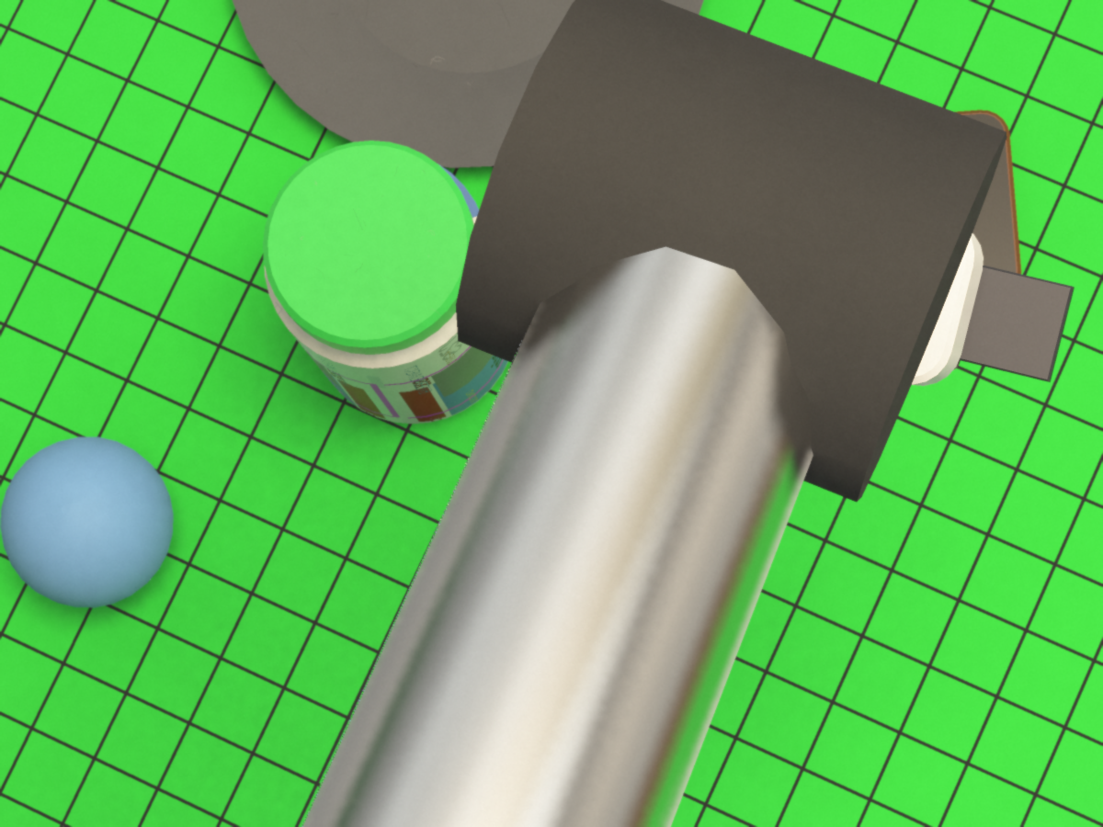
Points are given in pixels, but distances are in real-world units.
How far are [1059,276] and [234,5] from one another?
12.25 inches

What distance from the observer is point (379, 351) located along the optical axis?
877 mm

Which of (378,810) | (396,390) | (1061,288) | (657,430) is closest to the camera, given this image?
(378,810)

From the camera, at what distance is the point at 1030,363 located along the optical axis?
65.0cm

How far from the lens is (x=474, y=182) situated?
1005mm

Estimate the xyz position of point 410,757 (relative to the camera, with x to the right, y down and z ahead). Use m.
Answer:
(-0.021, 0.052, 0.418)

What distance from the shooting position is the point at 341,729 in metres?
0.972

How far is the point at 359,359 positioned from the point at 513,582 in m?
0.461

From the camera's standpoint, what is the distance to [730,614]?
44.5 centimetres

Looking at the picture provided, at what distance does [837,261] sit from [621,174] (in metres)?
0.039

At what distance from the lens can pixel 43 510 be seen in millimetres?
935

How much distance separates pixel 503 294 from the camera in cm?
47.4

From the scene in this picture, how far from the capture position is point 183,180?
101.4cm

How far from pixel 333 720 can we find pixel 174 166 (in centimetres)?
21.1

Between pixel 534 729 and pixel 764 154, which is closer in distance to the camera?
pixel 534 729

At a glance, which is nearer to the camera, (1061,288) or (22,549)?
(1061,288)

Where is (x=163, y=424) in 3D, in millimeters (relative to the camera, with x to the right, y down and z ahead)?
(-139, 4, 998)

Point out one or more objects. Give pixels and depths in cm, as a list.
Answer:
- ball [86, 522]: 93.3 cm
